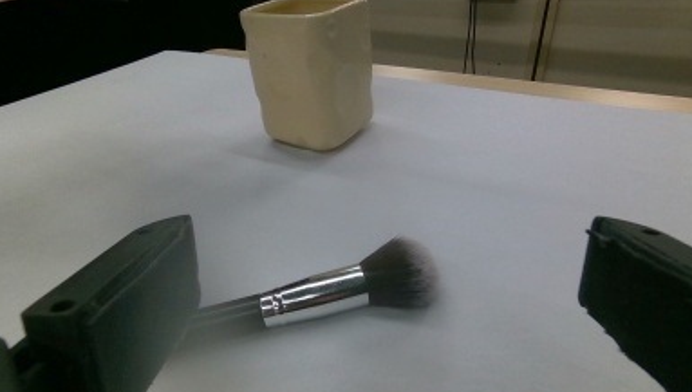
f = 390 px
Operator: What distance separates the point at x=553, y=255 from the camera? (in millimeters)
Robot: 214 millimeters.
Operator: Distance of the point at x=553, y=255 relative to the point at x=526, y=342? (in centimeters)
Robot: 6.3 centimeters.
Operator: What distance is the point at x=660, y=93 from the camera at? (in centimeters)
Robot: 124.2 centimeters.
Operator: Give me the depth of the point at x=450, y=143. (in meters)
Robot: 0.327 meters.
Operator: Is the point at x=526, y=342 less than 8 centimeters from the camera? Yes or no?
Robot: No.
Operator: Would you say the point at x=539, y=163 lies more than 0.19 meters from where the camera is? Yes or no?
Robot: Yes.
